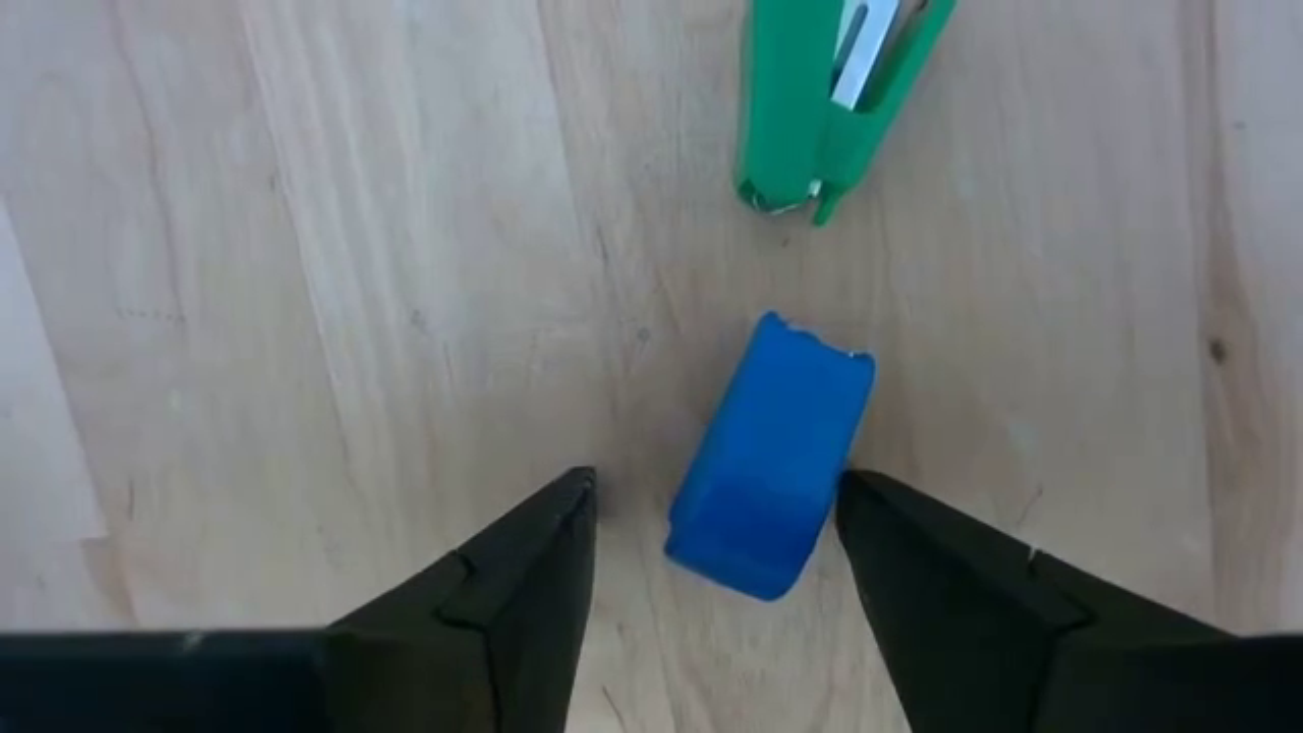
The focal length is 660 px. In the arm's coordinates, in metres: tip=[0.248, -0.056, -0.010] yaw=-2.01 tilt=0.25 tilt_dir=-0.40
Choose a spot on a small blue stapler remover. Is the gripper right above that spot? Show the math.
Small blue stapler remover: at (774, 457)
Spot straight below the gripper: (717, 488)
Offset right in the image ≈ 0.006 m
Offset up in the image ≈ 0.009 m
Image right, in the arm's axes = (cos(yaw), sin(yaw)) = (cos(-2.01), sin(-2.01)) = (-0.425, -0.905)
Image up, in the arm's axes = (-sin(yaw), cos(yaw)) = (0.905, -0.425)
Move = offset right × image right + offset up × image up = 0.006 × (-0.425, -0.905) + 0.009 × (0.905, -0.425) = (0.006, -0.009) m
New position = tip + move = (0.248, -0.056) + (0.006, -0.009) = (0.254, -0.065) m
Length of the move = √(0.006² + (-0.009)²) = 0.011 m
Lined up (within 0.02 m)? 0.011 < 0.02, so yes
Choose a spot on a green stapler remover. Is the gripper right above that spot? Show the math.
Green stapler remover: at (835, 102)
Spot straight below the gripper: (717, 488)
Offset right in the image ≈ 0.014 m
Offset up in the image ≈ 0.056 m
Image right, in the arm's axes = (cos(yaw), sin(yaw)) = (cos(-2.01), sin(-2.01)) = (-0.425, -0.905)
Image up, in the arm's axes = (-sin(yaw), cos(yaw)) = (0.905, -0.425)
Move = offset right × image right + offset up × image up = 0.014 × (-0.425, -0.905) + 0.056 × (0.905, -0.425) = (0.045, -0.036) m
New position = tip + move = (0.248, -0.056) + (0.045, -0.036) = (0.293, -0.092) m
Length of the move = √(0.045² + (-0.036)²) = 0.058 m
Lined up (within 0.02 m)? 0.058 ≥ 0.02, so no
